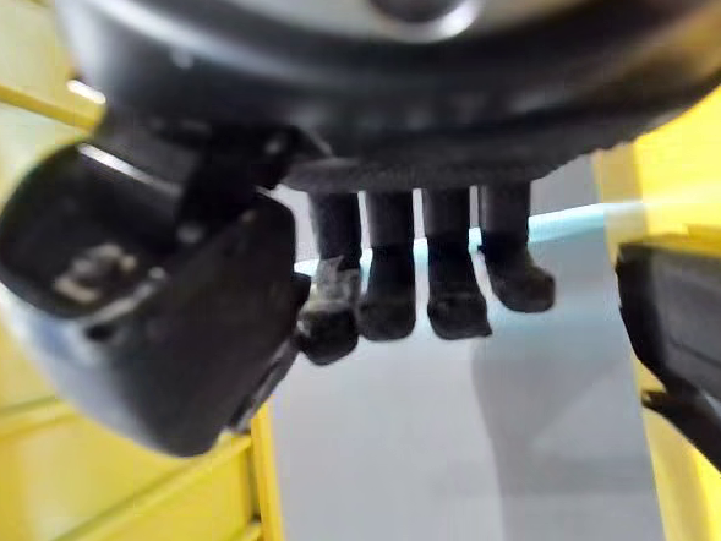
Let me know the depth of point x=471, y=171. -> It's roughly 2.7 inches from the lens.
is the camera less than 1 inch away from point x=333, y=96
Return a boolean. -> false
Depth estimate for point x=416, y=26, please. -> It's roughly 1.9 inches from the lens.
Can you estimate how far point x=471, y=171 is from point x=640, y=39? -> ~1.2 inches
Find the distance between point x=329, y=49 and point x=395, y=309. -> About 2.9 inches, straight-line.
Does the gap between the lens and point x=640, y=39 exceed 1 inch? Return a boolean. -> true
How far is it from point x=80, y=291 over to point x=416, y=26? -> It comes to 2.1 inches.
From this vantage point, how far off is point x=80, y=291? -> 1.8 inches, roughly.
